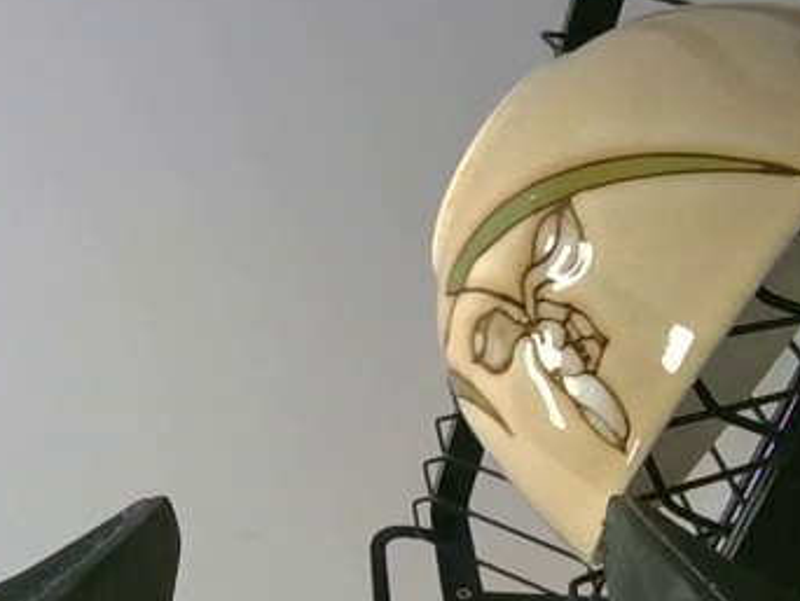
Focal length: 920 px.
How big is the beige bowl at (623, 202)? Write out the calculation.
Physical size ≈ 9.1 cm
Opposite edges: (472, 424), (789, 10)
Size in the image = √((789 - 472)² + (424 - 10)²) = 521 px
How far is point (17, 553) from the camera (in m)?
0.589
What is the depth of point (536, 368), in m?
0.152
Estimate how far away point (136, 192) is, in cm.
46.2
